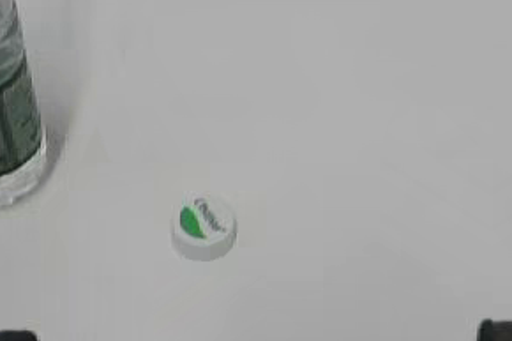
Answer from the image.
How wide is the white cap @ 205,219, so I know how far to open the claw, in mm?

30 mm

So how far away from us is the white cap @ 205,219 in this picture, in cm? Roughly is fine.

41 cm

